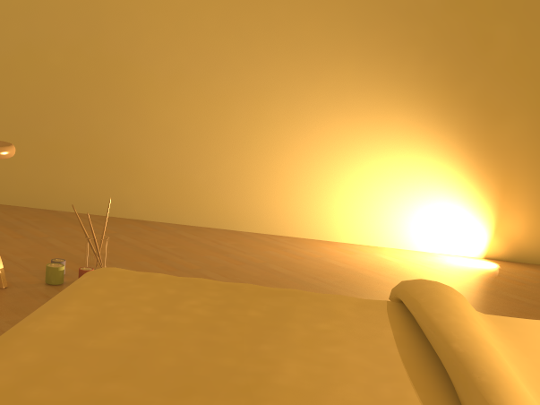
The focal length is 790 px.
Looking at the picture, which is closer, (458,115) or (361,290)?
(361,290)

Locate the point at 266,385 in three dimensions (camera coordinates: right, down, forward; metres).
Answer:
(-0.01, 0.28, 1.21)

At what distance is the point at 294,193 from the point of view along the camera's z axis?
461cm

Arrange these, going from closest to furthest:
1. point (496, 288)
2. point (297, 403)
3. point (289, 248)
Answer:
1. point (297, 403)
2. point (496, 288)
3. point (289, 248)

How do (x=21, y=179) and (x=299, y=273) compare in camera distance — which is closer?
(x=299, y=273)

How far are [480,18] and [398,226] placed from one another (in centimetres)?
124

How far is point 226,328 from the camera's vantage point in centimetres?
147

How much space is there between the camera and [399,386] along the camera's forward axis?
1267mm

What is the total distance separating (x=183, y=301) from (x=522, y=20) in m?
3.38

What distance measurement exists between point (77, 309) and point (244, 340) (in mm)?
329

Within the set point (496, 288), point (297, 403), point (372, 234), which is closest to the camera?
point (297, 403)

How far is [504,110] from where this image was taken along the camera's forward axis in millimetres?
4444

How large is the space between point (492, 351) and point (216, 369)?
451mm

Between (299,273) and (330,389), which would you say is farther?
(299,273)

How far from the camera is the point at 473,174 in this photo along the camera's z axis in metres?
4.51

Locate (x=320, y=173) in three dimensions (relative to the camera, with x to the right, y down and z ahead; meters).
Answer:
(0.29, -0.17, 4.59)

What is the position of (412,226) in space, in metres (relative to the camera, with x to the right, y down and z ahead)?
(0.82, 0.14, 4.58)

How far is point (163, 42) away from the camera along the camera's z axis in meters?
4.56

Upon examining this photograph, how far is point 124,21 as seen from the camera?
15.0ft

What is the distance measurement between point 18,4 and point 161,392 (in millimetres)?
3961

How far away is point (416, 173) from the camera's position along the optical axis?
454cm

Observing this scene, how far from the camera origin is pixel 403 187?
4.56 m

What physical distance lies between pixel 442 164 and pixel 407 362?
10.7 feet
